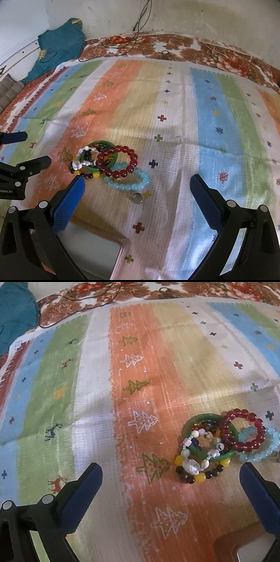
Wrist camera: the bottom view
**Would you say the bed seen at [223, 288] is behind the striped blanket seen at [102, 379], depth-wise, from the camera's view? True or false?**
True.

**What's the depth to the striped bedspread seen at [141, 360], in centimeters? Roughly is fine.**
Approx. 30cm.

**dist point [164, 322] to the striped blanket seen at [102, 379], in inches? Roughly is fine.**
Approx. 9in.

